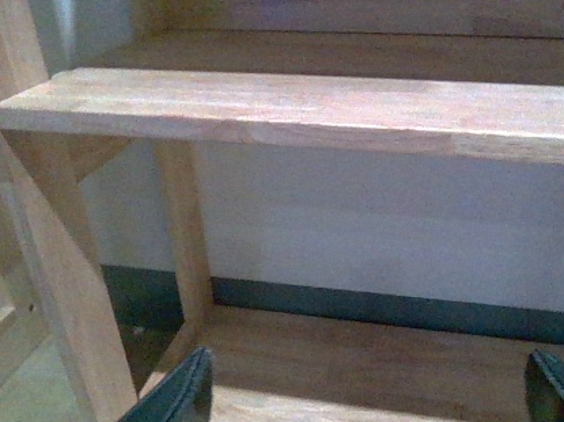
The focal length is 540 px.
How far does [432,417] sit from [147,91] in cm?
48.4

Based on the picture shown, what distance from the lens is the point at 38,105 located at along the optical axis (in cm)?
37.2

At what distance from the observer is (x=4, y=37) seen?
0.382 meters

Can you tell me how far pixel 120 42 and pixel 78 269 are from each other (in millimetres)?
248

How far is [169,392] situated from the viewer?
0.281 feet

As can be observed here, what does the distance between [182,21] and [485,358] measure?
0.547 meters

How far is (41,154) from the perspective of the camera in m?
0.421

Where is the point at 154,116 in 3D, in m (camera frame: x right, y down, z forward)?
(-0.079, -0.059, 0.347)

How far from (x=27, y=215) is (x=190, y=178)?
0.988 feet

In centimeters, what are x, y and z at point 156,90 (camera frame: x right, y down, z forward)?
(-8.8, -8.5, 39.5)

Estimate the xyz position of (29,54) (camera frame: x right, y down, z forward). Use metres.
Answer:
(-0.178, -0.110, 0.402)

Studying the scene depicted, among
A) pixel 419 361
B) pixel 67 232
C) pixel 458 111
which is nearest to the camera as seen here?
pixel 458 111

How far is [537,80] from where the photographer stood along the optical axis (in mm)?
386

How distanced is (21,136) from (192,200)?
0.323 meters

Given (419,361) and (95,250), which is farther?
(419,361)

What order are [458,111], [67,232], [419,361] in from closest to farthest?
1. [458,111]
2. [67,232]
3. [419,361]

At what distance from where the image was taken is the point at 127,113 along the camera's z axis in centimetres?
35.1

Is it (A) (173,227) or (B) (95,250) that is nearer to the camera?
(B) (95,250)

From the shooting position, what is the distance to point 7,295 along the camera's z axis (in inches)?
32.88

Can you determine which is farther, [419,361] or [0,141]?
[419,361]

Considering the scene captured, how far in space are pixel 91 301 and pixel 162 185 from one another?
215 millimetres

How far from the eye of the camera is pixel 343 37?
1.725ft

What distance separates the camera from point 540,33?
496 mm
